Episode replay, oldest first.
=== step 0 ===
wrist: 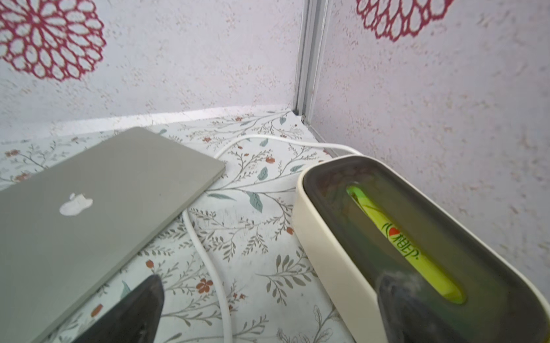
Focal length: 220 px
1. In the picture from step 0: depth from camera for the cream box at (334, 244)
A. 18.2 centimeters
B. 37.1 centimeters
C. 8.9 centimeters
A. 18.2 centimeters
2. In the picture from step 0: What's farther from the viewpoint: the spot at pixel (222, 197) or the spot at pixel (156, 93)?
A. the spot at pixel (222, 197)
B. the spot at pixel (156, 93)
B. the spot at pixel (156, 93)
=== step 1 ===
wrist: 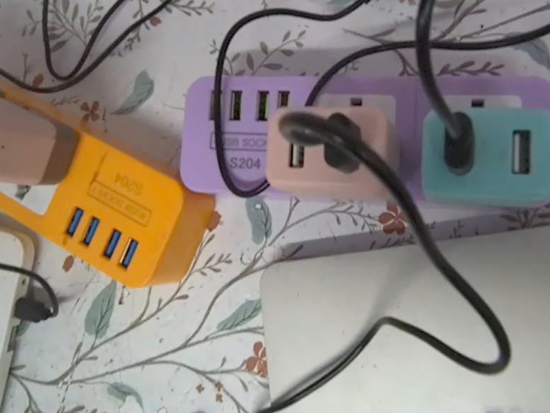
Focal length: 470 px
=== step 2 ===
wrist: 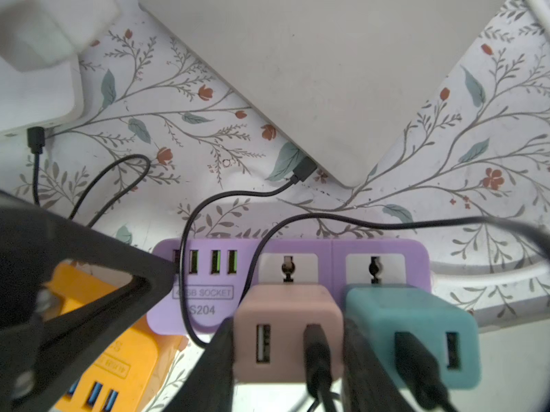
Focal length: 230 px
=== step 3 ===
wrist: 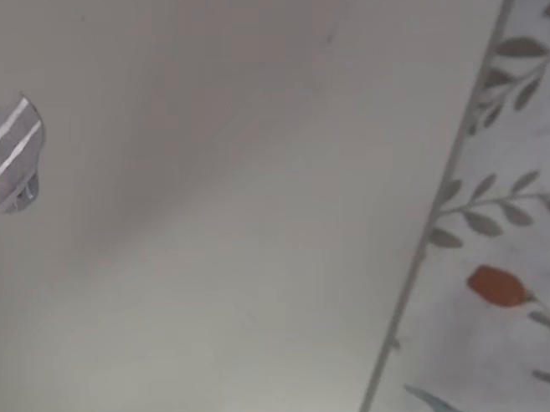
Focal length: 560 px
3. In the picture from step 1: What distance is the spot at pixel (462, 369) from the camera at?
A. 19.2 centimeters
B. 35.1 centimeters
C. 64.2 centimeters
A. 19.2 centimeters
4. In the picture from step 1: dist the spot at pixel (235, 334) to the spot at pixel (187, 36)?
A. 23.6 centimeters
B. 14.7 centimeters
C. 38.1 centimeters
B. 14.7 centimeters
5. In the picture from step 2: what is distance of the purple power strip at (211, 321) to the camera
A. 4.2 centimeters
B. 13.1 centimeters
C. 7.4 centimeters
B. 13.1 centimeters
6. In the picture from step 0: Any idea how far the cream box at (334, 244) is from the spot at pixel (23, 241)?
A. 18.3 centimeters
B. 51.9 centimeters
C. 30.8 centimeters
C. 30.8 centimeters
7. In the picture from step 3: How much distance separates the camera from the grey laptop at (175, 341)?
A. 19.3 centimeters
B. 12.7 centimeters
B. 12.7 centimeters
